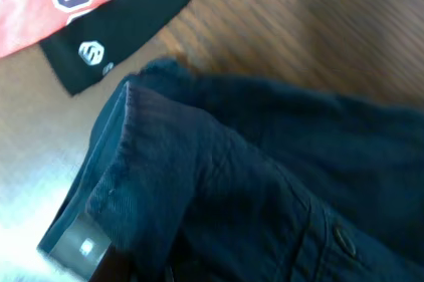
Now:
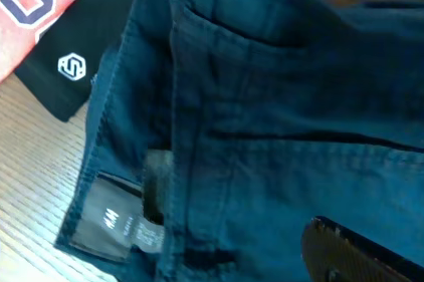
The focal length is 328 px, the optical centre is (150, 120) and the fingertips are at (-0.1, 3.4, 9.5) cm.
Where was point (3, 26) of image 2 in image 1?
[43, 3]
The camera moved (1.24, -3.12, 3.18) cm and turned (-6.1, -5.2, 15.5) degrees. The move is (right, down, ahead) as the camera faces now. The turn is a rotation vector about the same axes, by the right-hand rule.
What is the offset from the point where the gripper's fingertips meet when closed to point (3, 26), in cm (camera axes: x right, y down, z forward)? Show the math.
Same point in image 1: (43, 3)
Lens distortion: small
Without the rotation = (43, 3) rotated by (6.1, 5.2, -15.5) degrees = (39, -4)
Shift in x = 39 - 3 = 36 px
Pixels from centre = 39 - 150 = -111 px
Depth = (focal length * move right - pixels from centre * move ahead) / shift = (328 * 1.24 - (-111) * 3.18) / 36 = (406.72 - (-352.98)) / 36 = 759.7 / 36 = 21.1 cm
Right of the camera ≈ -9.6 cm
Down from the camera ≈ -6.1 cm
From the fingertips = (right, down, depth) - fingertips = (-9.6, -6.1, 21.1) - (-0.1, 3.4, 9.5) = (-9.5, -9.5, 11.6) cm
Between the fingers? no
